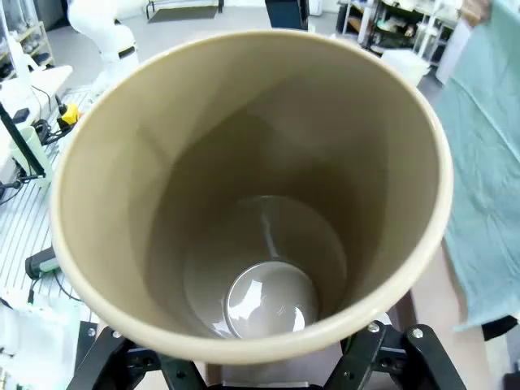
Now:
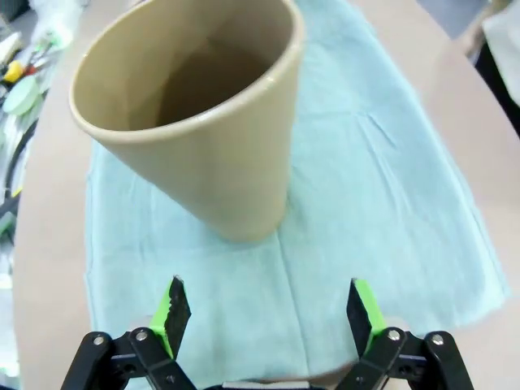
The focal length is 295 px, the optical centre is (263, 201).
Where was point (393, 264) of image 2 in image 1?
hidden
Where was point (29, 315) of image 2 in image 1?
hidden
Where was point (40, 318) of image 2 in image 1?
hidden
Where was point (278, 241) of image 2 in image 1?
hidden
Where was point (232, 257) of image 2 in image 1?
hidden
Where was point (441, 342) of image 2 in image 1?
on the gripper
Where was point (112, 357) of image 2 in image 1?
on the gripper
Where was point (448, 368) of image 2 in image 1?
on the gripper
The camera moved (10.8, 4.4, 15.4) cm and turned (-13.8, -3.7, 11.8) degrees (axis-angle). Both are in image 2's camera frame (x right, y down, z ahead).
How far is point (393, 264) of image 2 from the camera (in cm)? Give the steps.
In image 1: hidden, so can't triangulate
Depth by eye ≈ 19.6 cm
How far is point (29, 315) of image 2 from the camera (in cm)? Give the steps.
In image 1: hidden, so can't triangulate
Depth by eye ≈ 22.0 cm
